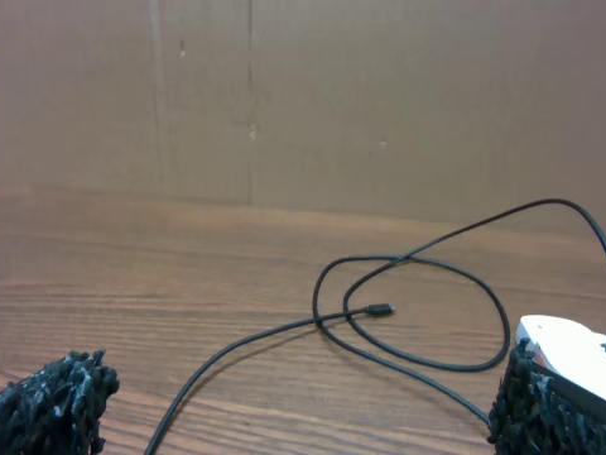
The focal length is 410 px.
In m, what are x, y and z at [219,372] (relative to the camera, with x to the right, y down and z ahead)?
(-0.069, 0.118, 0.336)

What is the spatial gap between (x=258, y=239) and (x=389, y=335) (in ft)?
0.762

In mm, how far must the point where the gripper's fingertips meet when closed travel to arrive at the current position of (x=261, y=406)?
237

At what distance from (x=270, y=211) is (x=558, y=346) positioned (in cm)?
42.3

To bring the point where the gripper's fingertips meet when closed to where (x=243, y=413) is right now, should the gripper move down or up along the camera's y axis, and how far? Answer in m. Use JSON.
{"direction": "down", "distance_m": 0.103}

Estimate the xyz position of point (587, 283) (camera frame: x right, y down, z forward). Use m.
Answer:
(0.334, 0.066, 0.476)

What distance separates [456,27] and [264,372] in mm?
472

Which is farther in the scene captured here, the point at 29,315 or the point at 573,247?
the point at 573,247

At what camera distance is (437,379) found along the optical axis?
33.7 centimetres

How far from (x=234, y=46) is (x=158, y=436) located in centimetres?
48.6

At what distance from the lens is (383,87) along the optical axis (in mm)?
558

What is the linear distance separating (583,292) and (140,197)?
62.6cm

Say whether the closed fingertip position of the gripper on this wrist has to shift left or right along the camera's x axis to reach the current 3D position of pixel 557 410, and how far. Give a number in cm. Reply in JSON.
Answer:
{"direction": "right", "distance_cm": 4.6}

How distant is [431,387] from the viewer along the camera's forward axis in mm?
329

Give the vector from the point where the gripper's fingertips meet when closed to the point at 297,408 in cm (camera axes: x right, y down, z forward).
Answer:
(-0.4, 10.1, 21.1)

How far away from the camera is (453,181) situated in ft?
1.949

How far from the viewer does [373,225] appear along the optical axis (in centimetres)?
59.5

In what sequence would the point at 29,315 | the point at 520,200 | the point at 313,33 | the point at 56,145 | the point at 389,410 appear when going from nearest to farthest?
the point at 389,410, the point at 29,315, the point at 313,33, the point at 520,200, the point at 56,145

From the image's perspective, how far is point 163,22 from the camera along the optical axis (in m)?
0.564

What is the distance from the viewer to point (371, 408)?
0.308m

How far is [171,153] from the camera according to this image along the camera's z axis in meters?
0.639

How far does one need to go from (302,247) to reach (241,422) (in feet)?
0.880

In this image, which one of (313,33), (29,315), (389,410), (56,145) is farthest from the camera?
(56,145)

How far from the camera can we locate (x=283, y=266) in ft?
1.604

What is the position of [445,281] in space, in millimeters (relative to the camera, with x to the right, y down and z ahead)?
(164, 62, 472)

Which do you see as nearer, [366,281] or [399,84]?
[366,281]

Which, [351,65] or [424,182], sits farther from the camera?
[424,182]
